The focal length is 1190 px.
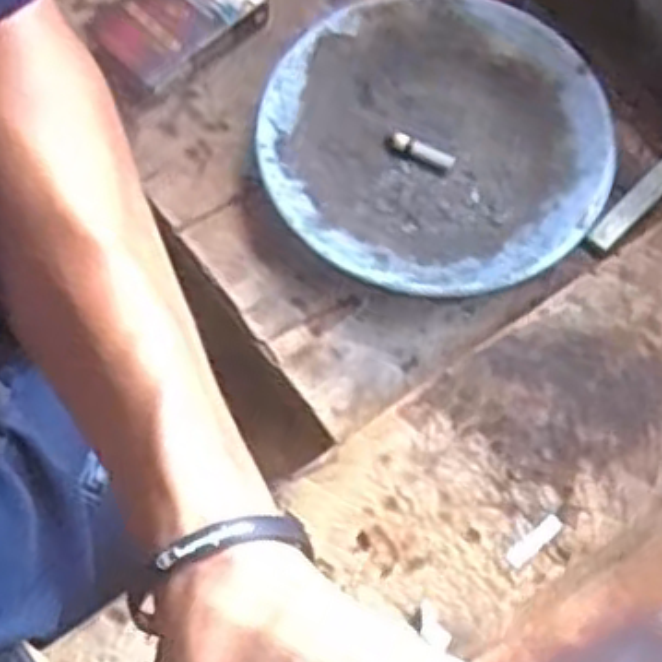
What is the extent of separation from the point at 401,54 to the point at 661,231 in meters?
0.182

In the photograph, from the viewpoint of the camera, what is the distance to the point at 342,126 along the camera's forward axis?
69.0cm

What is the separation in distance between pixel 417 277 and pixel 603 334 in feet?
0.339

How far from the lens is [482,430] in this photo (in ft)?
1.995

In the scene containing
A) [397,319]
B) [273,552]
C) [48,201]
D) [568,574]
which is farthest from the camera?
[397,319]

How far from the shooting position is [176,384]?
1.203ft

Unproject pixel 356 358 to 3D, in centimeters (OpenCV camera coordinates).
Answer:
(1.4, 1.5, 64.2)

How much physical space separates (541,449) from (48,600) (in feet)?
0.840

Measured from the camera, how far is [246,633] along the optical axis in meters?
0.309

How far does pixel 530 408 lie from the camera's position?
0.612 meters

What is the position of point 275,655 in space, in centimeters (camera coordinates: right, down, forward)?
(-1.4, 8.3, 29.9)

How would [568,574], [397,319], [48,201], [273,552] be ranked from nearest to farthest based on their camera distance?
[273,552] < [48,201] < [568,574] < [397,319]

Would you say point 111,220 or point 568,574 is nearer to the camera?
point 111,220

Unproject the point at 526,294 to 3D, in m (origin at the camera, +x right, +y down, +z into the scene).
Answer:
(0.107, -0.020, 0.651)

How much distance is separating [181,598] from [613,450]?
333 mm

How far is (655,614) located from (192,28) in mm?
409

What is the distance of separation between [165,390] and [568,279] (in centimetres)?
34.0

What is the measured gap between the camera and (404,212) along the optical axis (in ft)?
2.196

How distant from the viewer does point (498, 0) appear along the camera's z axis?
2.307 ft

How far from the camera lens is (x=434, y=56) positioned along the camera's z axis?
70.7 centimetres

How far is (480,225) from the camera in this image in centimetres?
66.3

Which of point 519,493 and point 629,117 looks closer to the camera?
point 519,493
